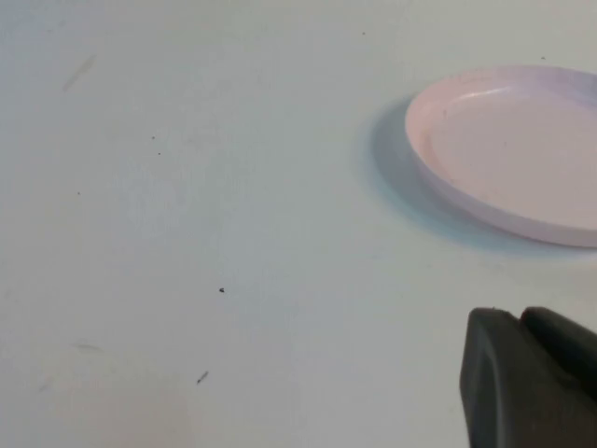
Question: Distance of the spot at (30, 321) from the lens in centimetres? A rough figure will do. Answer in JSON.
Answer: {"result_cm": 28}

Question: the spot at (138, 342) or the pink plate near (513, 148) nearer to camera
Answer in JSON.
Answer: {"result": "spot at (138, 342)"}

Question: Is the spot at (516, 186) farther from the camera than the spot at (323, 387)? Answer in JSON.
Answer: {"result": true}

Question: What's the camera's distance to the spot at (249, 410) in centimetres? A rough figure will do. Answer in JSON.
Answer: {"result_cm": 24}

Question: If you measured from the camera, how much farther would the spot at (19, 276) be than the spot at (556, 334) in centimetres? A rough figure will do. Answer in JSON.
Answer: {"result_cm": 20}

